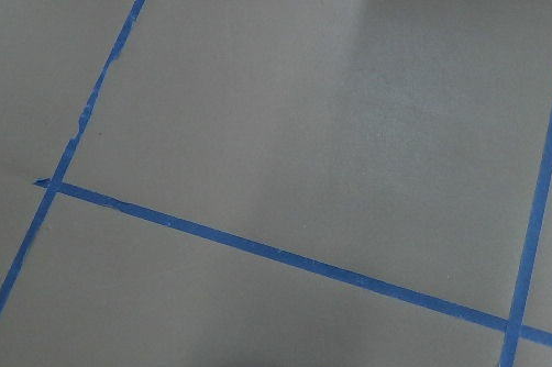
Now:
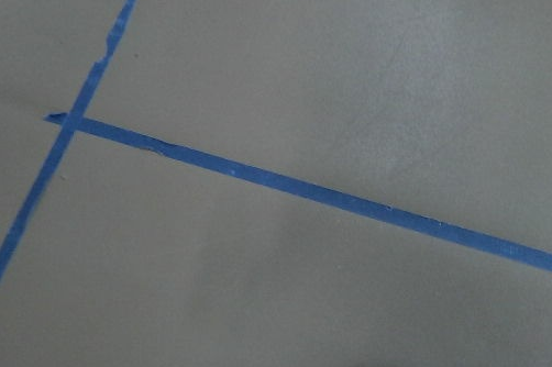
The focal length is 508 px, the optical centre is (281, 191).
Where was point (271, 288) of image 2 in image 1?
[193, 308]
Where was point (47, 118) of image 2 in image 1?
[35, 182]
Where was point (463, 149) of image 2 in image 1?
[334, 206]
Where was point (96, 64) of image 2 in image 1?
[71, 140]
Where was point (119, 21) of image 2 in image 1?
[88, 106]
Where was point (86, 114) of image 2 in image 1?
[64, 180]
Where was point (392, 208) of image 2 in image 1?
[281, 250]
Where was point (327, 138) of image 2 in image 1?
[237, 198]
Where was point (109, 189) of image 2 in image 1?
[81, 236]
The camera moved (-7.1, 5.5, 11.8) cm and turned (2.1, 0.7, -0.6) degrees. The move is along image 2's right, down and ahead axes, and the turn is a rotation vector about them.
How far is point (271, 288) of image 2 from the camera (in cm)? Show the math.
In image 1: (193, 308)
Lens distortion: small
With the camera's turn undone = (193, 308) rotated by (-2.1, -0.7, 0.6) degrees = (184, 327)
Shift in x = 184 - 271 = -87 px
Pixels from centre = 184 - 281 = -97 px
Depth = (focal length * move right - pixels from centre * move ahead) / shift = (508 * (-7.1) - (-97) * 11.8) / (-87) = (-3606.8 - (-1144.6)) / (-87) = -2462.2 / (-87) = 28.3 cm
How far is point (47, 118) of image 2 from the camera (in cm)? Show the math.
In image 1: (35, 182)
Lens distortion: small
With the camera's turn undone = (35, 182) rotated by (-2.1, -0.7, 0.6) degrees = (27, 198)
Shift in y = 198 - 118 = 80 px
Pixels from centre = 198 - 191 = 7 px
Depth = (focal length * move down - pixels from centre * move ahead) / shift = (508 * 5.5 - 7 * 11.8) / 80 = (2794 - 82.6) / 80 = 2711.4 / 80 = 33.9 cm
